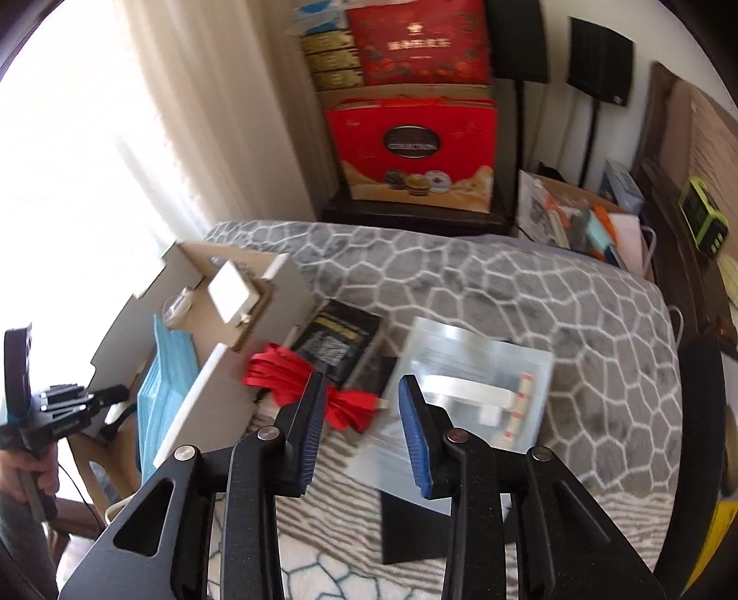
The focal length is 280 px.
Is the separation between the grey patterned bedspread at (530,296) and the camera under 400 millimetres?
yes
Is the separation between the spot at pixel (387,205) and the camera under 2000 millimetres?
yes
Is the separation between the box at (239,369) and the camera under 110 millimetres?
no
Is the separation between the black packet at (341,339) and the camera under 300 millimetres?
yes
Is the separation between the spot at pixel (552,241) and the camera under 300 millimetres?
no
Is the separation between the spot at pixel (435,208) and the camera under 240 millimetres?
no
